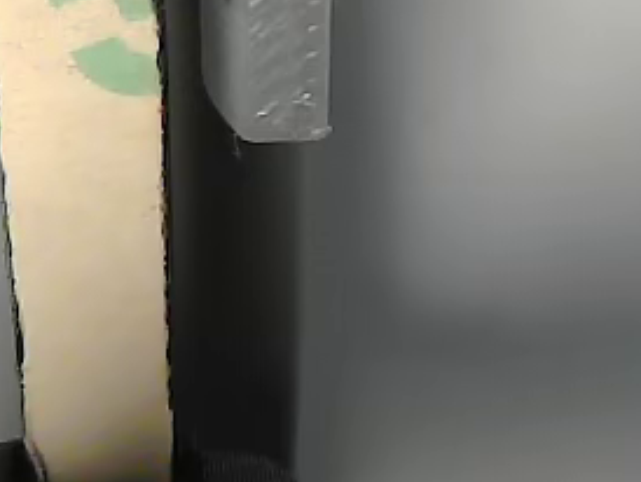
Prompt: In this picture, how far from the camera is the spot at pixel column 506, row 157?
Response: 7.6 inches

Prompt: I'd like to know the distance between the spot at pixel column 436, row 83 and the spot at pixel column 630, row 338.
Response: 1.8 inches

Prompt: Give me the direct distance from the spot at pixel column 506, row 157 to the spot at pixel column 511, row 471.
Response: 2.0 inches

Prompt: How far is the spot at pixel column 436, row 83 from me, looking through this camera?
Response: 7.3 inches

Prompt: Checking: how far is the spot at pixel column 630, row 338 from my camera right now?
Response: 8.2 inches

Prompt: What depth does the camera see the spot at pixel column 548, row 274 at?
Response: 7.9 inches

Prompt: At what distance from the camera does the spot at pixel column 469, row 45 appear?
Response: 7.3 inches

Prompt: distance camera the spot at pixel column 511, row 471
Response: 8.6 inches

